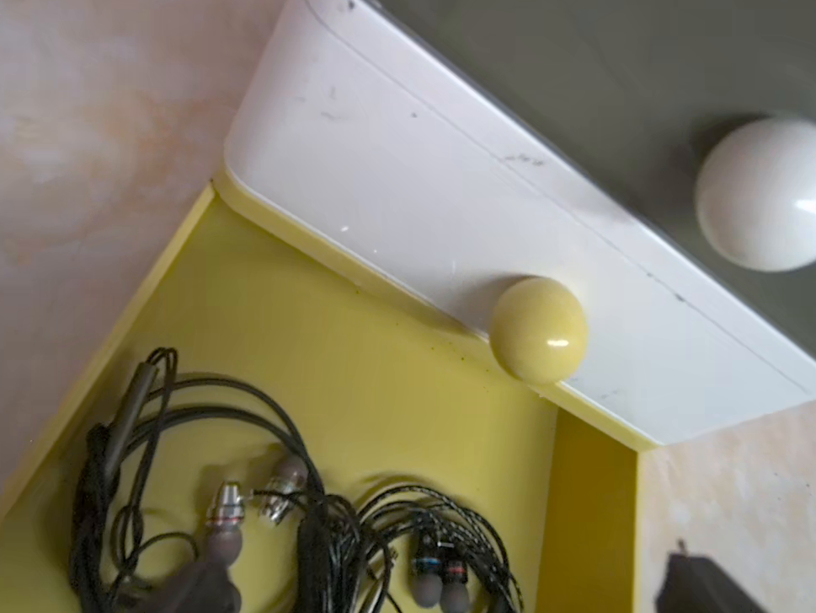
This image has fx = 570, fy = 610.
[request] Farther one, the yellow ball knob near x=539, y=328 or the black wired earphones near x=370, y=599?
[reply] black wired earphones
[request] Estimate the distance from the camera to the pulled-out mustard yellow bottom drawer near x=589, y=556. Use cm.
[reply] 23.1
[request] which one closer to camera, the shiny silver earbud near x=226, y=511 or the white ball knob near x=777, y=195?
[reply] white ball knob
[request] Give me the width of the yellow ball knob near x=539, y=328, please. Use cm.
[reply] 2.8
